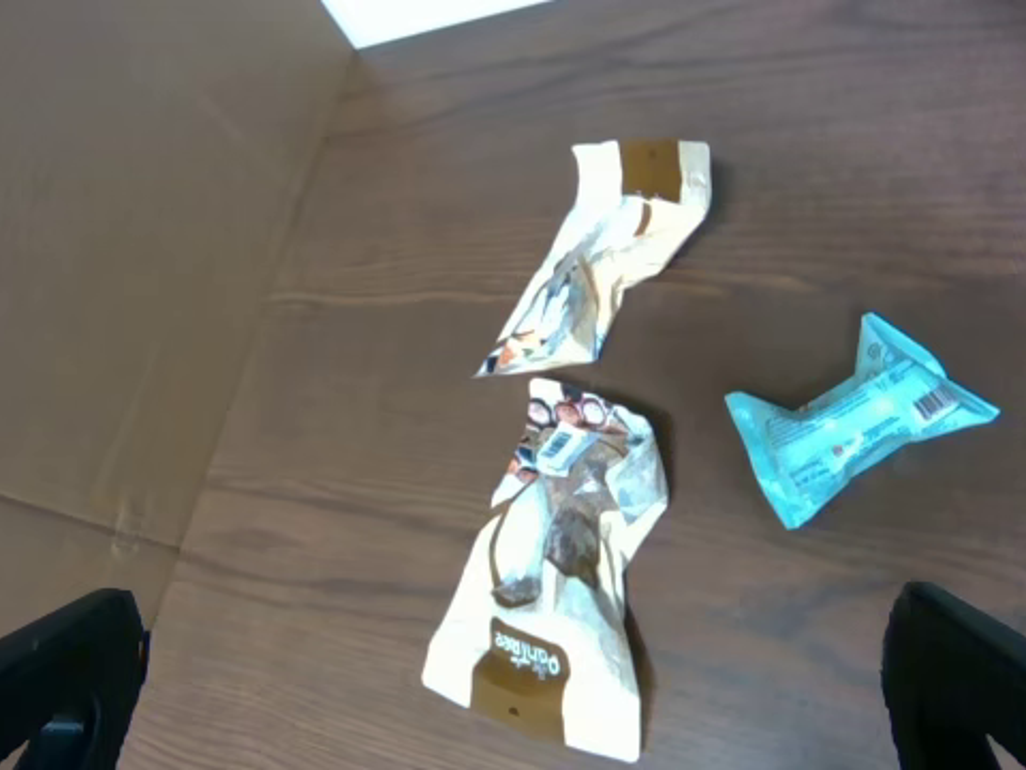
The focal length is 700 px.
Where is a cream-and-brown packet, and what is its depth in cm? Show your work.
Location: (644, 191)
Edge pixels: (561, 364), (656, 142)
Size in pixels = sqrt((656 - 561)^2 + (364 - 142)^2) = 241 px
Physical size: about 17.7 cm
Depth = focal length * physical size / size in pixels = 700 * 17.7 / 241 = 51.4 cm
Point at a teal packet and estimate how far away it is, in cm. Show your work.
Location: (896, 407)
Edge pixels: (753, 464), (938, 361)
Size in pixels = sqrt((938 - 753)^2 + (464 - 361)^2) = 212 px
Physical size: about 11.3 cm
Depth = focal length * physical size / size in pixels = 700 * 11.3 / 212 = 37.3 cm
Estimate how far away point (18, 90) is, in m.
0.499
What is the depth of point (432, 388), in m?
0.573
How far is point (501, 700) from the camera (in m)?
0.427
